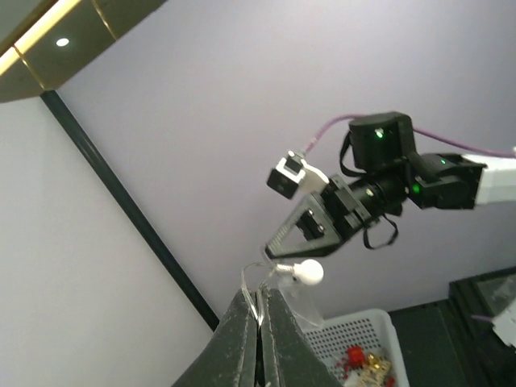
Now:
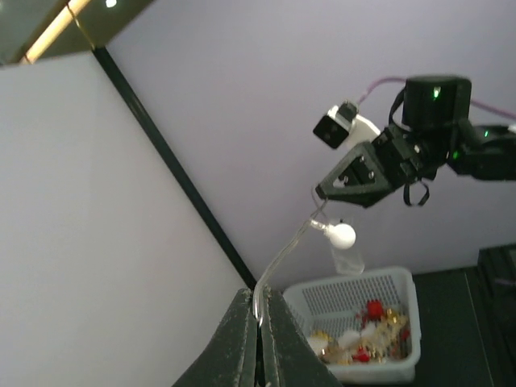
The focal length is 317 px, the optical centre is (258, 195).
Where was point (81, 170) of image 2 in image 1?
[21, 222]
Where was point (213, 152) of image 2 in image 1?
[174, 195]
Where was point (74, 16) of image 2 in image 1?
[21, 55]
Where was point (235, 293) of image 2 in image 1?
[203, 346]
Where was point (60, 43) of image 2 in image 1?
[6, 81]
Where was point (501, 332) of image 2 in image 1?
[485, 371]
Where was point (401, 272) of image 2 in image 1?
[378, 313]
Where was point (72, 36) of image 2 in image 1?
[18, 75]
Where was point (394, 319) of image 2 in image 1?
[377, 365]
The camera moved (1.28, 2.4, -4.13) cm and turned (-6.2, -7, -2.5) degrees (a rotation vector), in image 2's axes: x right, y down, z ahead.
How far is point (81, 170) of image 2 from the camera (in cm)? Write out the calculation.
In image 1: (21, 222)
Lens distortion: small
Corrected for the turn = (21, 222) rotated by (6.2, 7, 2.5) degrees = (77, 178)
Parallax in y = 178 - 170 = 8 px, too small to triangulate
Depth by eye: about 77.1 cm
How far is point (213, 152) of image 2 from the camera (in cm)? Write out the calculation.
In image 1: (174, 195)
Lens distortion: small
Corrected for the turn = (174, 195) rotated by (6.2, 7, 2.5) degrees = (215, 158)
Parallax in y = 158 - 152 = 6 px, too small to triangulate
Depth by eye: about 96.5 cm
